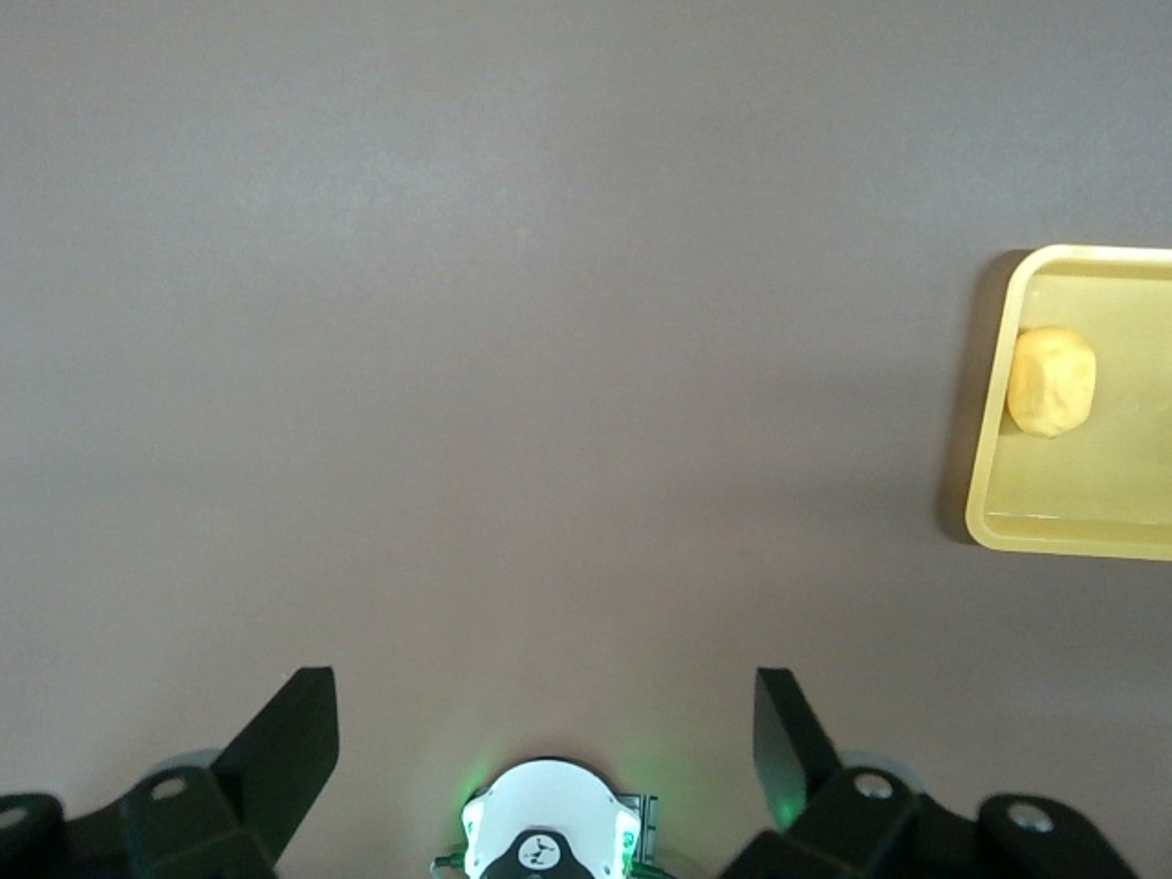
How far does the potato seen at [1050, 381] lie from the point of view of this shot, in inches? 22.4 in
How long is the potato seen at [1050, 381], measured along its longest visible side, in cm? 8.9 cm
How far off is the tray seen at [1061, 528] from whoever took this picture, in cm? 63.5 cm
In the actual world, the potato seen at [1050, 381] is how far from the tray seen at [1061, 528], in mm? 152 mm
